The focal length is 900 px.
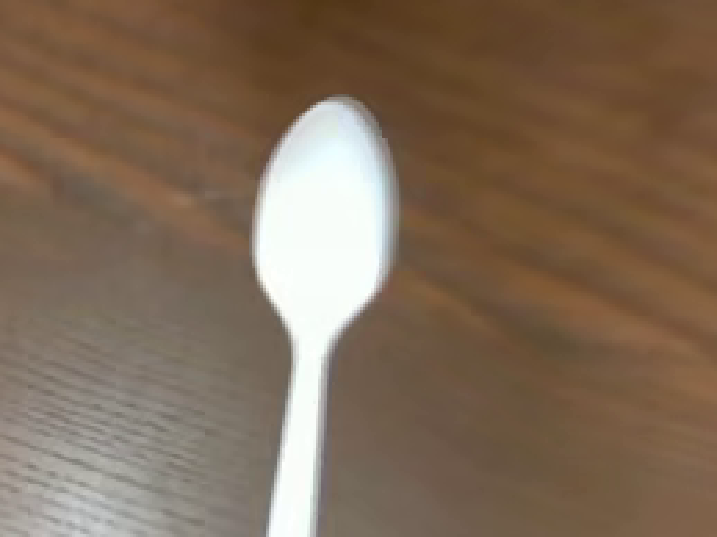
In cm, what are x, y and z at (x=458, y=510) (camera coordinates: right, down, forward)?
(2.8, 7.0, 26.7)

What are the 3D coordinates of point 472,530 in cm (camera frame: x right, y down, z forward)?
(3.2, 7.6, 26.8)

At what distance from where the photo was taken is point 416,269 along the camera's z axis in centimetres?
26.1

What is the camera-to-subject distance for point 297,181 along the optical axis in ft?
0.82

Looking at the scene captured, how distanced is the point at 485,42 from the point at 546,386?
98mm

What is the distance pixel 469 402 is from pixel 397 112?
0.279 ft

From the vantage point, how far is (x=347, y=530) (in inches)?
10.39

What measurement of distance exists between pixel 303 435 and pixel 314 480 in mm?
13

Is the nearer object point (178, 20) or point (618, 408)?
point (178, 20)

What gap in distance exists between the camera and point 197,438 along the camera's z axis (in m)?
0.26

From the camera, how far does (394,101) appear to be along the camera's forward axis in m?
0.26

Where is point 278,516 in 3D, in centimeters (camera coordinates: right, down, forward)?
(-2.4, 7.2, 25.9)

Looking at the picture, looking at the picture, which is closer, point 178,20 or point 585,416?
point 178,20

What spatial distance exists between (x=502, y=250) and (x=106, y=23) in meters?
0.13

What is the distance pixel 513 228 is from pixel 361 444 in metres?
0.07

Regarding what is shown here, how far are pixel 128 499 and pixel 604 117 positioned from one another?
0.568ft

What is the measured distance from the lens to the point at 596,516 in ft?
0.89

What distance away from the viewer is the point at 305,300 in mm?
251

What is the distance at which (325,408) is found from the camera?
0.26 metres

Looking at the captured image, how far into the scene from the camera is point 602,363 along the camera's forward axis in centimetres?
26.9
